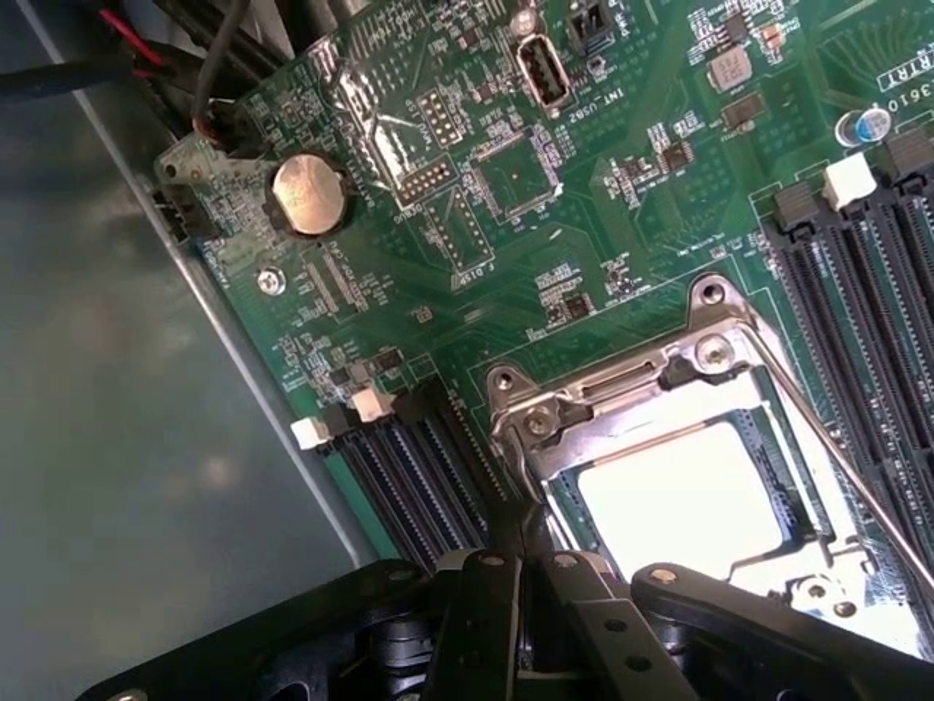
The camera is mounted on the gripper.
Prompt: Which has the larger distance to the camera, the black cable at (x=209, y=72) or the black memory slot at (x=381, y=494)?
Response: the black memory slot

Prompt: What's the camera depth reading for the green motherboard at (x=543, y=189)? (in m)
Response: 0.137 meters

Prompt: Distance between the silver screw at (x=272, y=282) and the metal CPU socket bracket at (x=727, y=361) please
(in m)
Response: 0.119 meters

